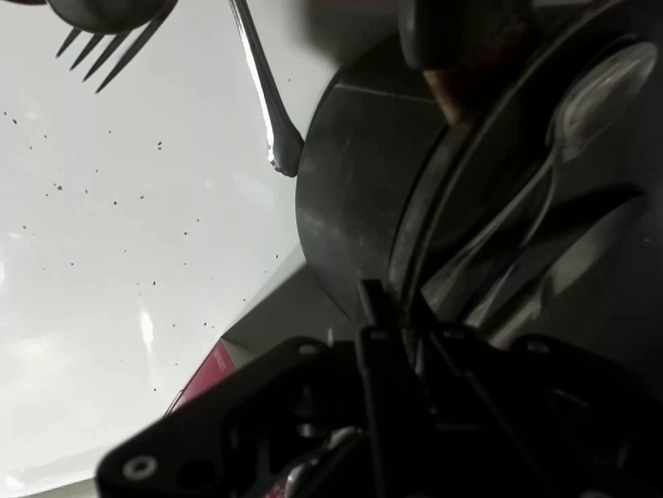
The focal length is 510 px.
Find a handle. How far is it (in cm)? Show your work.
Position in the image: (282, 133)
Endpoints: (256, 30), (292, 176)
Apparent span = √((292 - 256)² + (176 - 30)²) = 150 px
True span ≈ 7.4 cm
Distance from the camera = focal length · true span / apparent span = 510 · 7.4 / 150 = 25.2 cm
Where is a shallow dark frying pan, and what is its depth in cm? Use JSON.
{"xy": [635, 313], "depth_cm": 24.9}
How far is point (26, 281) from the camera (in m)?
0.251
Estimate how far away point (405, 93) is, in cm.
19.4
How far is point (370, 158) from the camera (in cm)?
20.0
